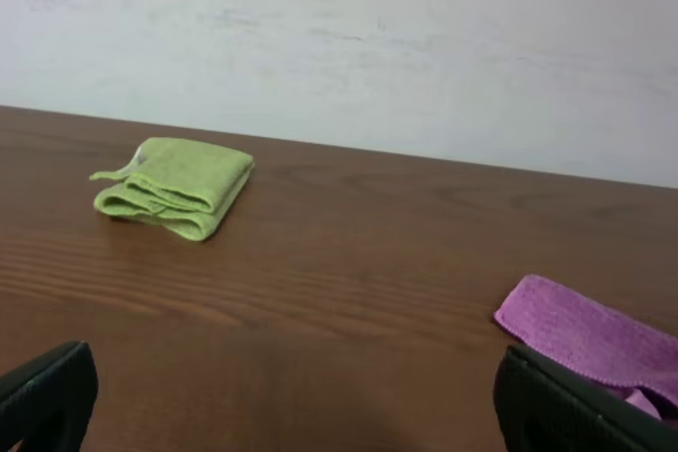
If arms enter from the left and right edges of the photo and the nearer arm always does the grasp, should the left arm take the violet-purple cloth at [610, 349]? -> No.
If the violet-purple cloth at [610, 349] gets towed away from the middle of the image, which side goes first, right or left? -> Right.
